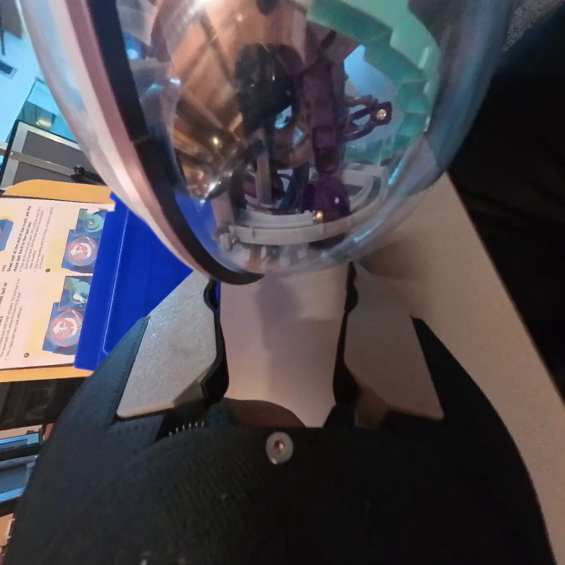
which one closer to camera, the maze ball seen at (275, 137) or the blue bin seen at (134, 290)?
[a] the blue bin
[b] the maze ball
b

